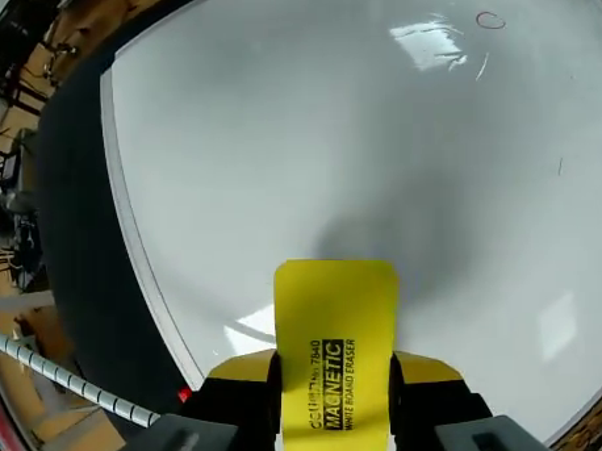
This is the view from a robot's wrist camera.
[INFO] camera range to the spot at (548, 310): 14.4 cm
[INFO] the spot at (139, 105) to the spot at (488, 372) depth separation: 5.3 cm
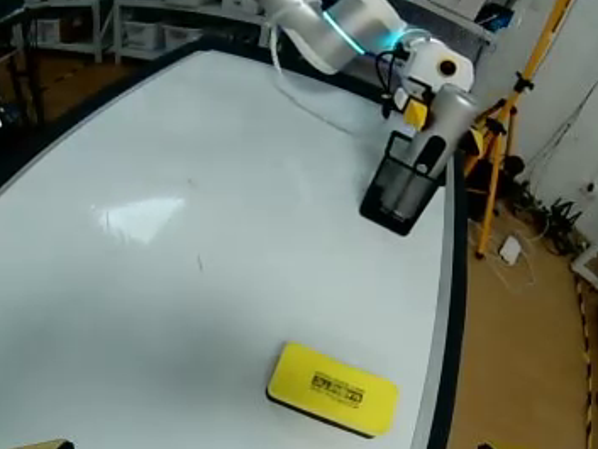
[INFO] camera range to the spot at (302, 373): 27.4 cm
